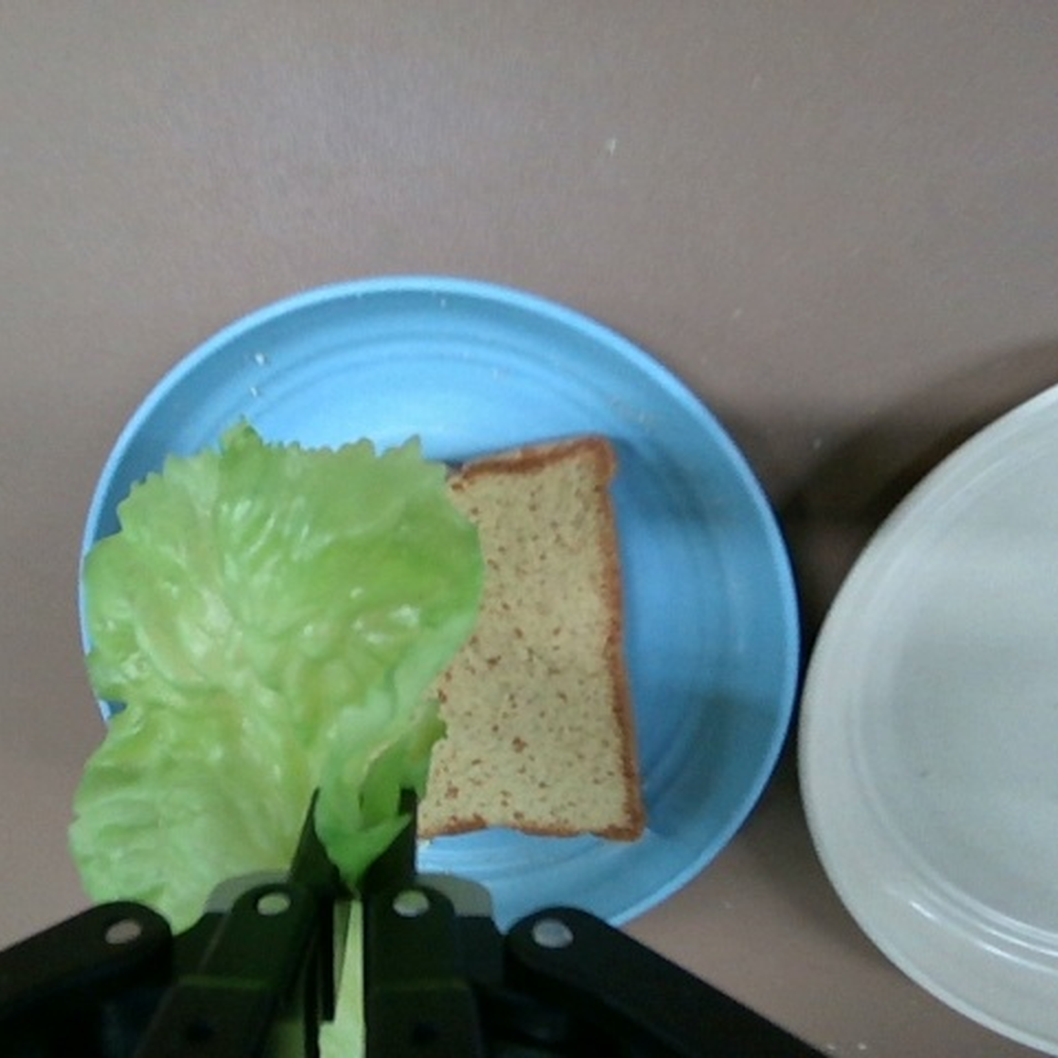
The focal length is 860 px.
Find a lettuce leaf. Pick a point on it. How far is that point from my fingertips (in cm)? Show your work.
Where the fingertips would meet: at (368, 843), depth ≈ 16.4 cm
Lettuce leaf: at (283, 594), depth ≈ 14.1 cm
Ahead = object depth − fingertip depth = 14.1 − 16.4 = -2.3 cm
Right of the fingertips ≈ -1.3 cm
Down from the fingertips ≈ -5.0 cm
Straight-line distance = √(ahead² + right² + down²) = √((-2.3)² + (-1.3)² + (-5.0)²) = 5.7 cm
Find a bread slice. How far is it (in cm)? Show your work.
Pixel: (534, 759)
Edges: (532, 446), (532, 832)
Span in the image = 832 − 446 = 386 px
Actual span ≈ 10.9 cm
Distance = focal length × actual span / span in the image = 860 × 10.9 / 386 = 24.3 cm
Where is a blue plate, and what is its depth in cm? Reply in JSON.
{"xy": [466, 364], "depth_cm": 22.9}
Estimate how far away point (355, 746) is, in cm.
13.8
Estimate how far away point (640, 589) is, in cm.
23.4
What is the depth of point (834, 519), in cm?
23.5
